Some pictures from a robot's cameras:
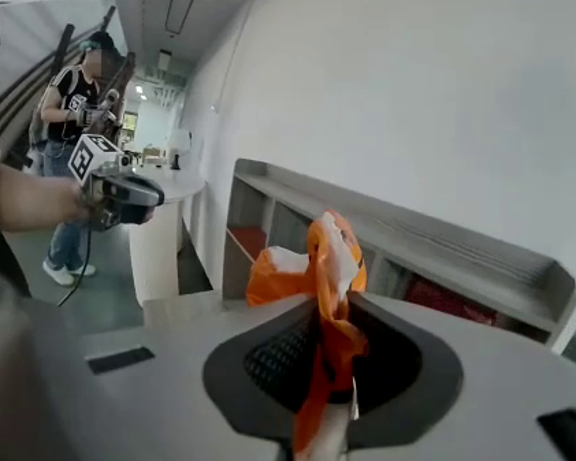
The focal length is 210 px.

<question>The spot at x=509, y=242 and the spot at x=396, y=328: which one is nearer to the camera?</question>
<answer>the spot at x=396, y=328</answer>
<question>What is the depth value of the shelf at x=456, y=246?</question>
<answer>28.4 centimetres</answer>
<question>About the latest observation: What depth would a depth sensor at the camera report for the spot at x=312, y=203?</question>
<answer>50.1 centimetres</answer>
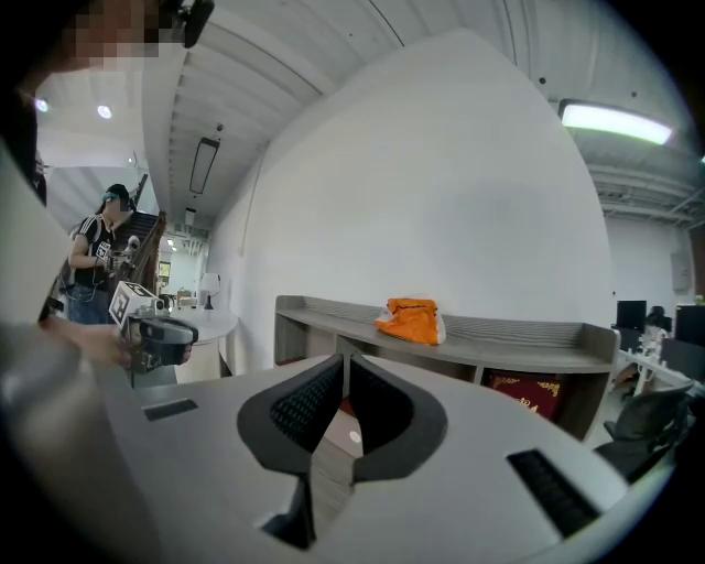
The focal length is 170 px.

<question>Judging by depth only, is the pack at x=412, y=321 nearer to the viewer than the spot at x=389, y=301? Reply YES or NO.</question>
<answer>YES</answer>
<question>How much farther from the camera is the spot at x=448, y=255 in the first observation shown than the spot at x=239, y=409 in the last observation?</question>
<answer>23.2 centimetres</answer>
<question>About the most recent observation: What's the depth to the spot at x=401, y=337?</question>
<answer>32.5 centimetres</answer>
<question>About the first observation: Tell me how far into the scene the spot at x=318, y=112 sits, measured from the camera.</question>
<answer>56.0 centimetres</answer>
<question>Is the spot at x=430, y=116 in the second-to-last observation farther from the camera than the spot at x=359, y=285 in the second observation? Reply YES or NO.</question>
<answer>NO</answer>
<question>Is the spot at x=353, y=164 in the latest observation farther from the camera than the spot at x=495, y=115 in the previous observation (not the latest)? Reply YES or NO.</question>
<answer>YES</answer>
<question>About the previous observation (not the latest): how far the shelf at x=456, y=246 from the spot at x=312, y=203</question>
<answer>33.2 centimetres</answer>
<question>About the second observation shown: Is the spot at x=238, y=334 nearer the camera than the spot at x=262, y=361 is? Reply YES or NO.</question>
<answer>NO</answer>
